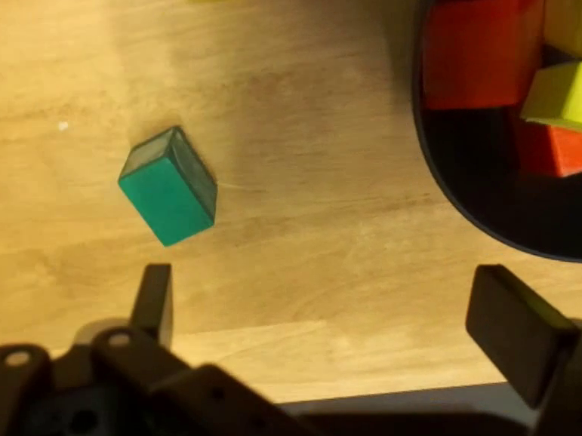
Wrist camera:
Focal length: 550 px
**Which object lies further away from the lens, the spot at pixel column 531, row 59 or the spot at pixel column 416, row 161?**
The spot at pixel column 416, row 161.

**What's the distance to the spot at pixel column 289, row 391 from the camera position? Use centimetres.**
36.2cm.

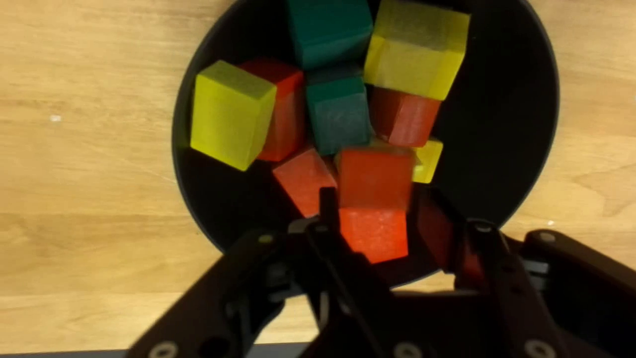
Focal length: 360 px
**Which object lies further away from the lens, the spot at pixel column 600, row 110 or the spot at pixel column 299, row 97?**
The spot at pixel column 600, row 110.

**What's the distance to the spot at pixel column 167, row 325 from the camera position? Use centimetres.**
8.2cm.

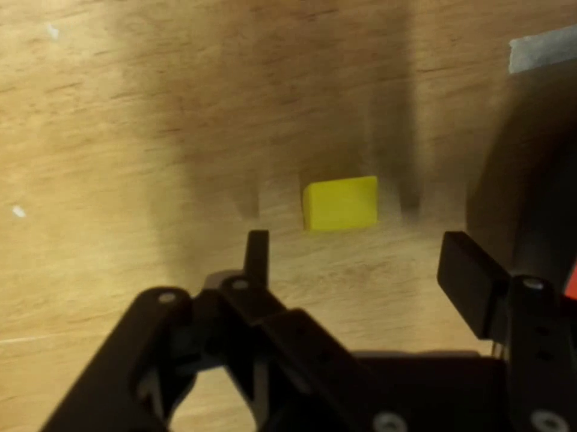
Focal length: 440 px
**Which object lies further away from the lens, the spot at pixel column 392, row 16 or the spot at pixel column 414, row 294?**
The spot at pixel column 414, row 294.

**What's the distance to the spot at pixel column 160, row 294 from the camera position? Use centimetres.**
11.1cm.

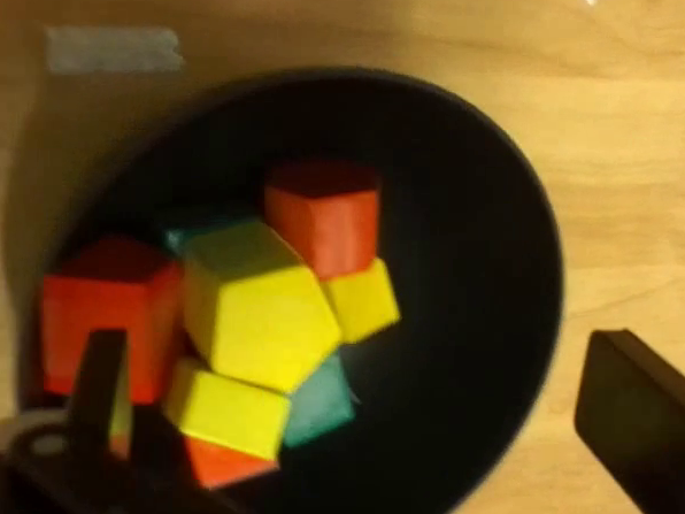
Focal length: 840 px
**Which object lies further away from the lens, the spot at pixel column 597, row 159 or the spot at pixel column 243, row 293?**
The spot at pixel column 597, row 159.

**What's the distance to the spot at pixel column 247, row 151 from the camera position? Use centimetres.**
27.2cm.

